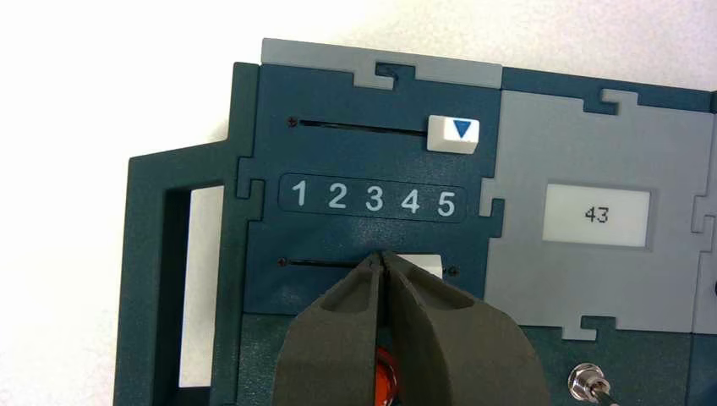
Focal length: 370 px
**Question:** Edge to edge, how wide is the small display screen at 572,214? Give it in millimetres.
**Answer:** 24 millimetres

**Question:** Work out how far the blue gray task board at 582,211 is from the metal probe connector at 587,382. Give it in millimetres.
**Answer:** 74 millimetres

